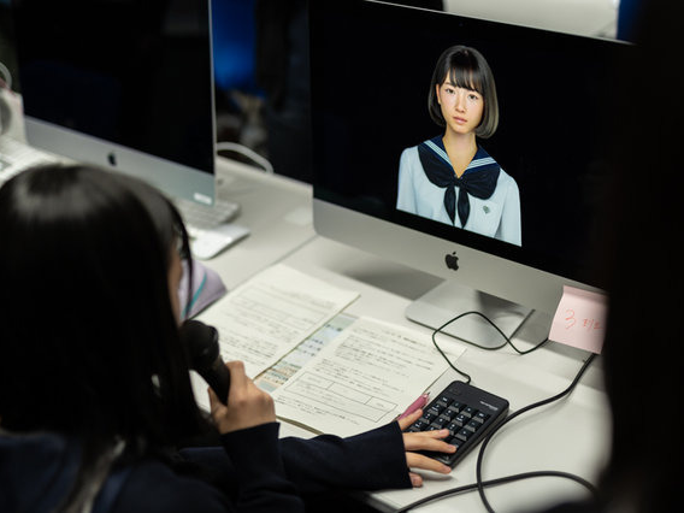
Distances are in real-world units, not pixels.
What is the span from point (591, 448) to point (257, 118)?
242 centimetres

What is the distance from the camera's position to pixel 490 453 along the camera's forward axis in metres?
1.17

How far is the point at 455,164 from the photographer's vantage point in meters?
1.33

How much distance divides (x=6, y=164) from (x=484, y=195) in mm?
1308

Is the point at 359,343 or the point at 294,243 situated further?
the point at 294,243

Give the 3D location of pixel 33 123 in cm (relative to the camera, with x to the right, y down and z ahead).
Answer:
(-74, -32, 197)

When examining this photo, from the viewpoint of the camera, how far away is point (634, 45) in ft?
1.82

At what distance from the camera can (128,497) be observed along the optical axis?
842 millimetres

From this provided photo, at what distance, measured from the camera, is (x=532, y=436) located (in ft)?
3.96

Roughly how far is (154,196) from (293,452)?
17.2 inches

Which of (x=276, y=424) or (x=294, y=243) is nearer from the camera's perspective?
(x=276, y=424)

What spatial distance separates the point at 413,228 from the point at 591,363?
1.22ft

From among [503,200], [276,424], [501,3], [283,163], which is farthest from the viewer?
[283,163]

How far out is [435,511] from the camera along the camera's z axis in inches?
42.7

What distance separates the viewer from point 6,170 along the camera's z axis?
2033 mm

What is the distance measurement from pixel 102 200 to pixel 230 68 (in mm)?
2237

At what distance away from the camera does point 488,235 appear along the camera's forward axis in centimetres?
135

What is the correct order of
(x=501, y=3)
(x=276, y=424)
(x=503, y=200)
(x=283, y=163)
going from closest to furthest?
(x=276, y=424), (x=503, y=200), (x=501, y=3), (x=283, y=163)

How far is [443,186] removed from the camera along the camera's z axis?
136 centimetres

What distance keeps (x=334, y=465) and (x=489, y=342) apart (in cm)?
40

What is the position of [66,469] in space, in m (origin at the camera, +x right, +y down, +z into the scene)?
(-0.28, 0.22, 0.84)

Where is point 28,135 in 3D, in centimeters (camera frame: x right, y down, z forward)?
(-76, -29, 200)
